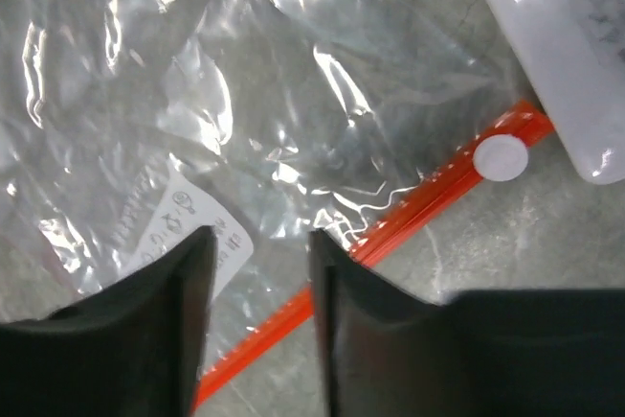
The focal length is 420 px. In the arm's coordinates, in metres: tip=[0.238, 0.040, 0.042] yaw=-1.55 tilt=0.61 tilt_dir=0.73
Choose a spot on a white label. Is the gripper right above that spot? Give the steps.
White label: pixel (189, 209)
Going straight down, the gripper lands at: (297, 199)
Error right in the picture ≈ -0.057 m
Error up in the picture ≈ -0.017 m
Picture right, in the arm's axes = (cos(yaw), sin(yaw)) = (cos(-1.55), sin(-1.55)) = (0.021, -1.000)
Picture up, in the arm's axes = (-sin(yaw), cos(yaw)) = (1.000, 0.021)
Move = error right × picture right + error up × picture up = -0.057 × (0.021, -1.000) + (-0.017) × (1.000, 0.021) = (-0.018, 0.057) m
New position = tip + move = (0.238, 0.040) + (-0.018, 0.057) = (0.220, 0.097) m
Length of the move = √((-0.018)² + 0.057²) = 0.060 m
Lined up (within 0.02 m)? 0.060 ≥ 0.02, so no
